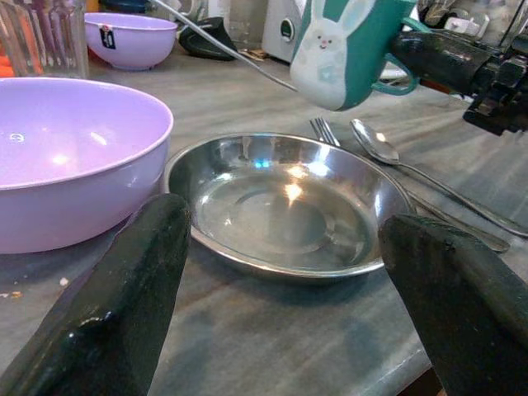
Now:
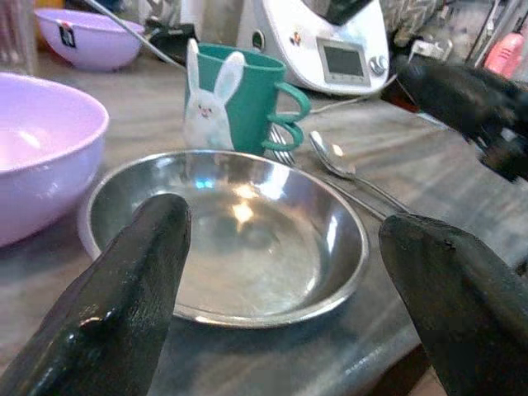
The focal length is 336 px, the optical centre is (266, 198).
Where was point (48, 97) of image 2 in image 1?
[110, 98]
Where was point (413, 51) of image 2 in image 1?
[447, 29]
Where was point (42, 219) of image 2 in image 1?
[125, 213]
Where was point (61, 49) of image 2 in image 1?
[101, 51]
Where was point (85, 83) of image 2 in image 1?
[129, 82]
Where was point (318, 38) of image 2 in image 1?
hidden
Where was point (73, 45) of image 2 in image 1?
[113, 47]
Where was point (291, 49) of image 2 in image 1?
hidden
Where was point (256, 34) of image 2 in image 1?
[284, 23]
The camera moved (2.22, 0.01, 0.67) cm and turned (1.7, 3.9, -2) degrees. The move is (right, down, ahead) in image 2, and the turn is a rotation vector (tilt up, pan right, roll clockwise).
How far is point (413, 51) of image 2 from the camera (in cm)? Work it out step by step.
Match in image 1: (447, 29)
Lens distortion: small
Without the rotation = (447, 29) rotated by (-1.7, -3.9, 2) degrees = (422, 52)
Shift in x = 422 - 413 = 9 px, too small to triangulate
Depth by eye: about 81.6 cm
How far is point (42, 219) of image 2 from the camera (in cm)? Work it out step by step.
Match in image 1: (125, 213)
Lens distortion: small
Without the rotation = (125, 213) rotated by (-1.7, -3.9, 2) degrees = (96, 218)
Shift in x = 96 - 42 = 54 px
Pixels from centre = 96 - 266 = -170 px
Depth = (focal length * move right - pixels from centre * move ahead) / shift = (336 * 2.22 - (-170) * 0.67) / 54 = (745.92 - (-113.9)) / 54 = 859.82 / 54 = 15.9 cm
